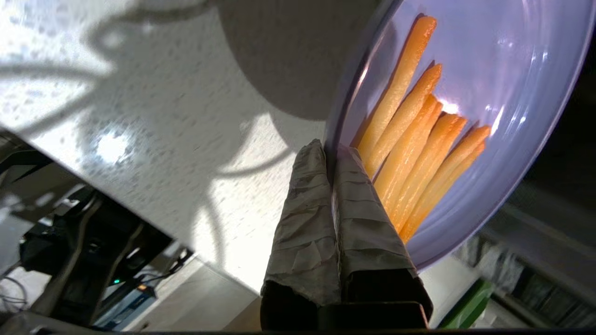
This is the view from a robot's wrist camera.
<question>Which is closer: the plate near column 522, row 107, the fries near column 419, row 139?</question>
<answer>The fries</answer>
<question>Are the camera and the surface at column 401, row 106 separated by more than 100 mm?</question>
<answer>Yep</answer>
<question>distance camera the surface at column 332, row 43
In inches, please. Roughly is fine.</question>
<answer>~9 in</answer>
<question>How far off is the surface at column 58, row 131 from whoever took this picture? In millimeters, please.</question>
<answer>~166 mm</answer>
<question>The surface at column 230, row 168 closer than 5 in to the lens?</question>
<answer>Nope</answer>
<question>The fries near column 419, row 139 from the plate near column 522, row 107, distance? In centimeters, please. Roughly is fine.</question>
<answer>~9 cm</answer>
